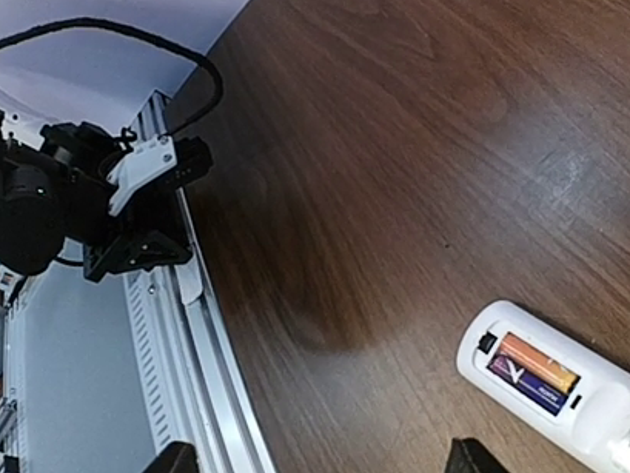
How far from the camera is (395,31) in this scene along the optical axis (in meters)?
0.41

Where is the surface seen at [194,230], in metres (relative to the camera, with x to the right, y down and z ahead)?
(-0.120, -0.005, 0.516)

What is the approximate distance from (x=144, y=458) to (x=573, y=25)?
497 mm

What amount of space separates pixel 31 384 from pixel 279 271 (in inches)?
21.72

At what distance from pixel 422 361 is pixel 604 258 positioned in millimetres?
117

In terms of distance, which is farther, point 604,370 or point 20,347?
point 20,347

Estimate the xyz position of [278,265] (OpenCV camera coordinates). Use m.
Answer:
(-0.029, 0.023, 0.410)

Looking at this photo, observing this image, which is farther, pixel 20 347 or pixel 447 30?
pixel 20 347

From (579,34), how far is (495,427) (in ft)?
0.79

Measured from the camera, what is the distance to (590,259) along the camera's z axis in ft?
0.80

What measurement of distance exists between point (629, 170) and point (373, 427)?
0.21 metres

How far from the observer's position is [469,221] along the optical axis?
0.997ft

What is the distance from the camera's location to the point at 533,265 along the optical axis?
0.27 metres

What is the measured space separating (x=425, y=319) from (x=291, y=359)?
0.361ft

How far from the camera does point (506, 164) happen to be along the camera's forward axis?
0.974 feet

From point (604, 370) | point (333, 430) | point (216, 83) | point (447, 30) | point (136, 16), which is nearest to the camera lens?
point (604, 370)

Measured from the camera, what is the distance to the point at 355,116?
1.332ft

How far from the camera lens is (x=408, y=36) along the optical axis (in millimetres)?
394

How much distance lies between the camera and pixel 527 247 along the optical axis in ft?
0.89

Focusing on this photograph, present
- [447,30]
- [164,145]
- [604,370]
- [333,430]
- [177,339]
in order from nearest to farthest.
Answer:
[604,370] < [333,430] < [447,30] < [164,145] < [177,339]

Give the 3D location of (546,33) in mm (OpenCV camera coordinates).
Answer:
(153, -131, 302)

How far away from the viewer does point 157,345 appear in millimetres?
488

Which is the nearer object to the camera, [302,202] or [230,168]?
[302,202]
